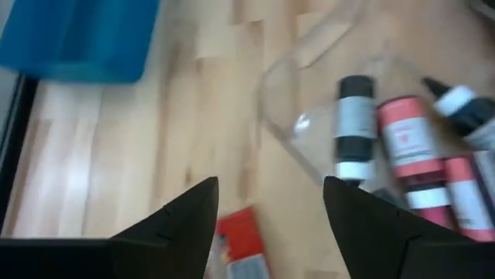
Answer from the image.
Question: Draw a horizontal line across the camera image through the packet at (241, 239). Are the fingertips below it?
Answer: No.

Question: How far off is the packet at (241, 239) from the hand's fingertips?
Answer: Looks like 15.9 cm.

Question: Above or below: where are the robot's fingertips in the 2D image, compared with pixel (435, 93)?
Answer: The robot's fingertips appear below pixel (435, 93) in the 2D image.

